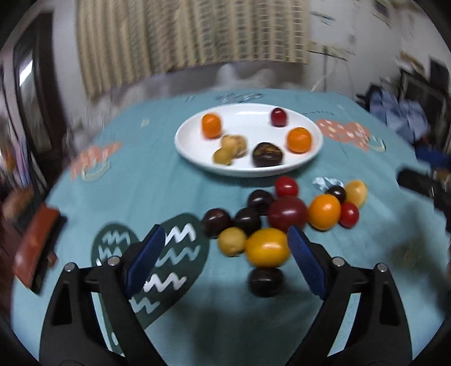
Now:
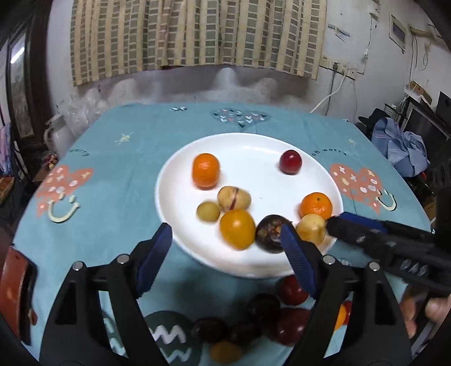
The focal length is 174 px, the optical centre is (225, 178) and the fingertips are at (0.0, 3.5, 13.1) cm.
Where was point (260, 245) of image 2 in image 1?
[257, 163]
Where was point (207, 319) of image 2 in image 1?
[215, 209]
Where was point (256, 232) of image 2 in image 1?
[253, 153]
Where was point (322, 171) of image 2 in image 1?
[305, 120]
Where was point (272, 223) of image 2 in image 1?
[263, 145]
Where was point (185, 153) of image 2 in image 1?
[195, 119]
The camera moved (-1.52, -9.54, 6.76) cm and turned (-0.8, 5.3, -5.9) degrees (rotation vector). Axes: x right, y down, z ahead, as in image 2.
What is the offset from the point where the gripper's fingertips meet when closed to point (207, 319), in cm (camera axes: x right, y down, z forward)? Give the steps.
In image 1: (215, 209)
Lens distortion: too large to triangulate
Depth ~ 11.6 cm
Right of the camera ~ -1.6 cm
Down from the camera ~ 12.5 cm
From the fingertips = (right, down, depth) - fingertips = (-1.6, 12.5, 11.6) - (0.0, 3.5, 13.1) = (-1.6, 9.0, -1.5) cm
Is that point where the fingertips would close? no
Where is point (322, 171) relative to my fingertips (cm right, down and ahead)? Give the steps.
In image 1: (305, 120)
Lens distortion: too large to triangulate
Depth ~ 25.6 cm
Right of the camera ~ 16.1 cm
Down from the camera ~ -1.2 cm
From the fingertips = (right, down, depth) - fingertips = (16.1, -1.2, 25.6) - (0.0, 3.5, 13.1) = (16.1, -4.7, 12.5) cm
Is that point where the fingertips would close? no
